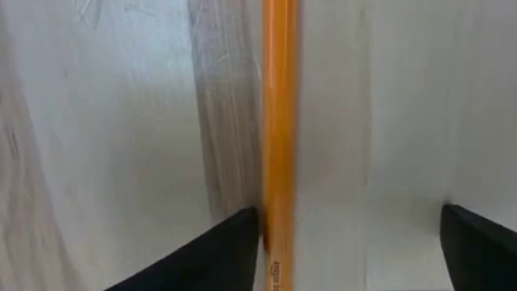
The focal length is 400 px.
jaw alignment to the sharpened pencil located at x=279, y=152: 18 millimeters to the left, 22 millimeters up
